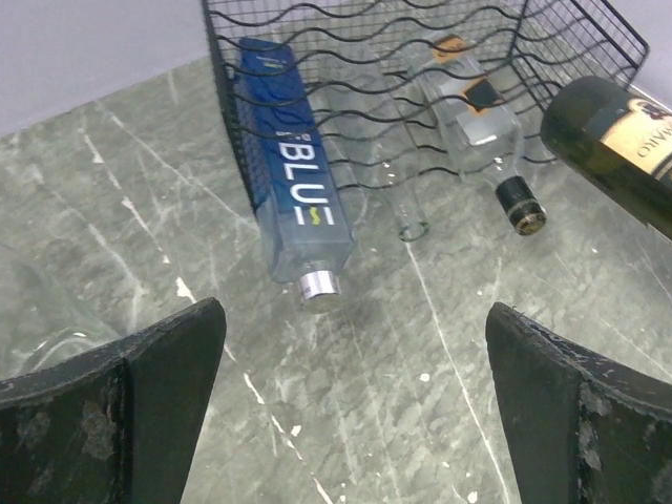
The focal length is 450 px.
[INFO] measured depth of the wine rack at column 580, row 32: 0.637 m
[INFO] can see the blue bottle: 1
